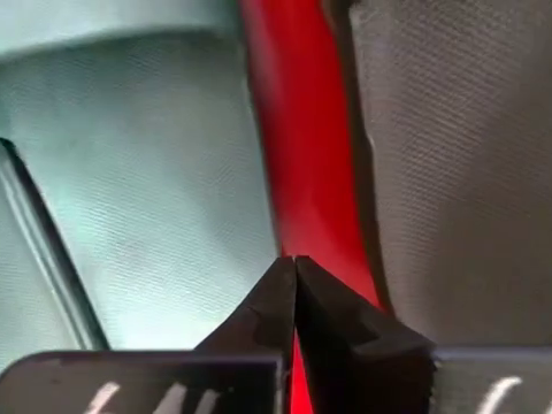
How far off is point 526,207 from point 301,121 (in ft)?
0.269

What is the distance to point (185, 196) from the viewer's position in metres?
0.140

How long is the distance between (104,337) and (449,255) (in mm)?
142

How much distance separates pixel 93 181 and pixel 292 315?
0.102 metres

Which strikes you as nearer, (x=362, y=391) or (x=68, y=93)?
(x=362, y=391)

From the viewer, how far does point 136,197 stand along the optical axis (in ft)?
0.457

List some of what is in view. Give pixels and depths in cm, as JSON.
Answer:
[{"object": "green slide", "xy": [152, 173], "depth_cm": 13.7}, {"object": "black slide", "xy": [484, 173], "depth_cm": 12.2}]

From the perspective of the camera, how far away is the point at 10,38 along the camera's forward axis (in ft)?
0.301

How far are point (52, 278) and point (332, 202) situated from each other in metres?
0.118

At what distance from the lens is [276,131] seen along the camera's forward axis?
13.8cm

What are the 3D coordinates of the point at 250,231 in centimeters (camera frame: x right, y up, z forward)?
(-1.0, -1.0, 14.4)

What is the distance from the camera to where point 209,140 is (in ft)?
0.440

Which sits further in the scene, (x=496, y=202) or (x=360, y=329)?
(x=496, y=202)

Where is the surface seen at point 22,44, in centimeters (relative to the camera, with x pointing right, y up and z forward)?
(-6.5, 4.2, 9.2)

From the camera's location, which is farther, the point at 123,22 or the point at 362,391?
the point at 123,22

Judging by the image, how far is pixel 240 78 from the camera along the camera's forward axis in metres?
0.125

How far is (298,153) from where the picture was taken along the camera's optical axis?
0.142 m

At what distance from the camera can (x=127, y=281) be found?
0.478 feet
